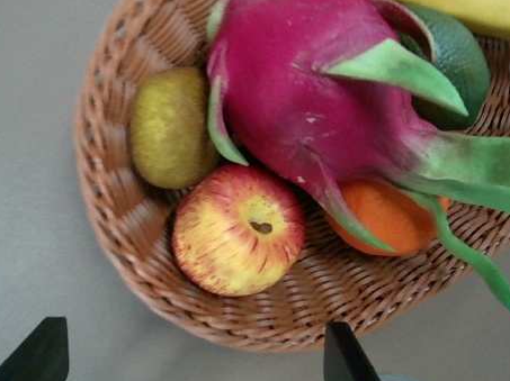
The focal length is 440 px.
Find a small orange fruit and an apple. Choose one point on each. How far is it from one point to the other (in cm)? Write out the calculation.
Small orange fruit: at (386, 212), depth ≈ 24.1 cm
Apple: at (239, 226), depth ≈ 22.3 cm
Gap in the image plane ≈ 8.3 cm
Depth gap = 24.1 - 22.3 = 1.8 cm
Total distance = √(gap in the image plane² + depth gap²) = √(8.3² + 1.8²) = 8.5 cm
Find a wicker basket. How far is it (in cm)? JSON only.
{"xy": [154, 30], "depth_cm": 24.1}
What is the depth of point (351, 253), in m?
0.296
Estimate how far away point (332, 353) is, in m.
0.138
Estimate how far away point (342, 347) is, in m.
0.130
